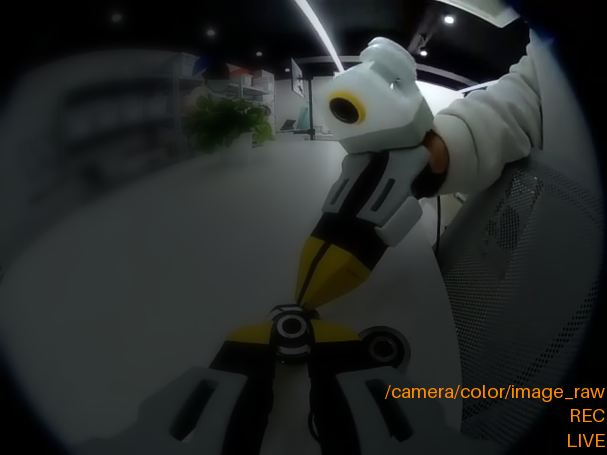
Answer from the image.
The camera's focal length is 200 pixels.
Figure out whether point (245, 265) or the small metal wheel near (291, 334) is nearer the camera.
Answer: small metal wheel near (291, 334)
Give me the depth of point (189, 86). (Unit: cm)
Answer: 212.7
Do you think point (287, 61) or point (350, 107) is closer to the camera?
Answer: point (350, 107)
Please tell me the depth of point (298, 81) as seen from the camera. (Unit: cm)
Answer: 169.3
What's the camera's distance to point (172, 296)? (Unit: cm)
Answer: 16.6
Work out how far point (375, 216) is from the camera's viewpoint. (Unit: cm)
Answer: 11.2
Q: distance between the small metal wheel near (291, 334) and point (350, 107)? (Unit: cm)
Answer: 15.4
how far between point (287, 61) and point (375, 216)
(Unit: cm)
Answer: 581.8
